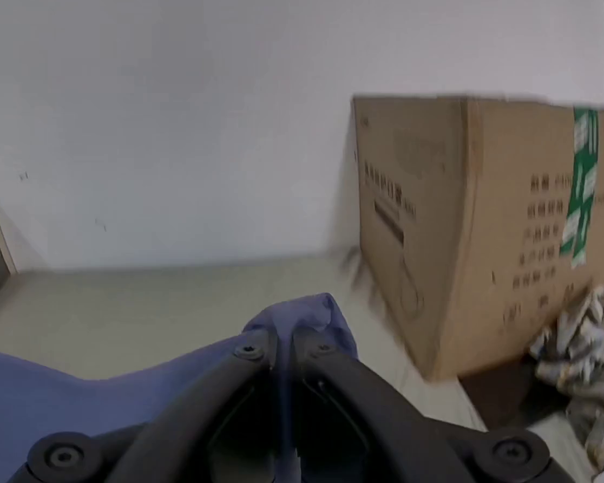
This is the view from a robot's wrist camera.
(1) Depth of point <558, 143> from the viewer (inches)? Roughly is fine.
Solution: 13
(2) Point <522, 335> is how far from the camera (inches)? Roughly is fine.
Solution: 20
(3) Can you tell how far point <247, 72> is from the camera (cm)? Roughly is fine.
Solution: 80
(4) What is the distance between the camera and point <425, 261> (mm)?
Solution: 524
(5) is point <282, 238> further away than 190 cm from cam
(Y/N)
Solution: N
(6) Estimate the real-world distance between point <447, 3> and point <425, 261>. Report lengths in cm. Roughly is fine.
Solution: 86
